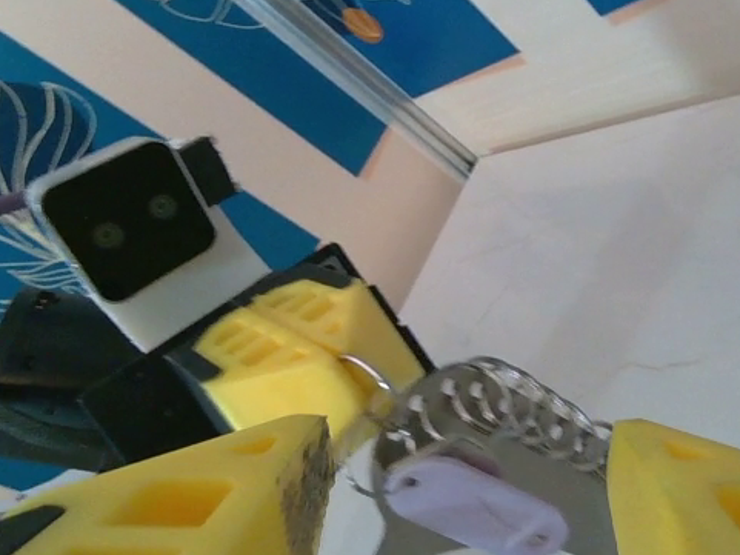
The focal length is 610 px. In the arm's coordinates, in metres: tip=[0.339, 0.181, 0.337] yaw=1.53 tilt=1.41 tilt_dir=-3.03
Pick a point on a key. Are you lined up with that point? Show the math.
Key: at (474, 506)
Going straight down, the gripper lands: below the picture
Error right in the picture ~ -0.034 m
Error up in the picture ~ 0.015 m
Picture right, in the arm's axes = (cos(yaw), sin(yaw)) = (cos(1.53), sin(1.53)) = (0.041, 0.999)
Picture up, in the arm's axes = (-sin(yaw), cos(yaw)) = (-0.999, 0.041)
Move = error right * picture right + error up * picture up = -0.034 * (0.041, 0.999) + 0.015 * (-0.999, 0.041) = (-0.016, -0.033) m
Target = tip + move = (0.339, 0.181) + (-0.016, -0.033) = (0.323, 0.148) m
Length of the move = sqrt((-0.016)**2 + (-0.033)**2) = 0.037 m
Lined up (within 0.02 m)? 0.037 >= 0.02, so no
